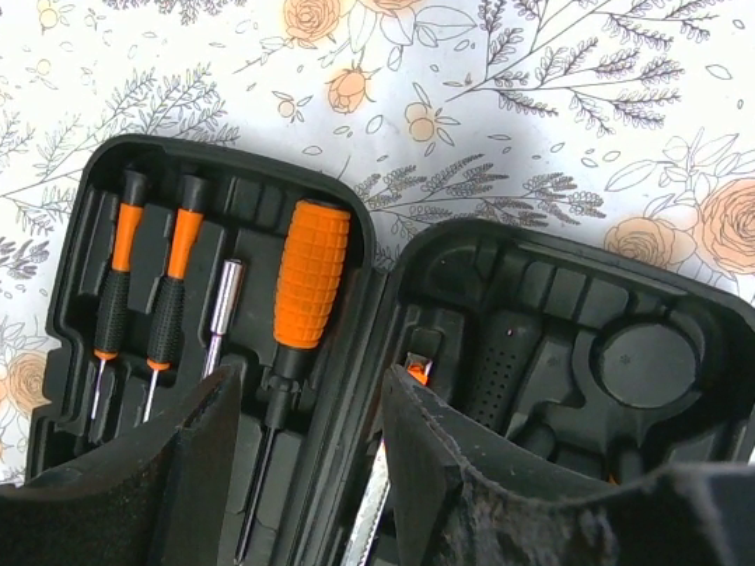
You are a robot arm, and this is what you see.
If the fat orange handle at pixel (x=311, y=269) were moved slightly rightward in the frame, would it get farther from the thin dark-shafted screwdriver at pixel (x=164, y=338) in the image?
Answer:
yes
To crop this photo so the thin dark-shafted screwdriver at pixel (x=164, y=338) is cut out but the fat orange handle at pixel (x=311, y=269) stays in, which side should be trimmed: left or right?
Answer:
left
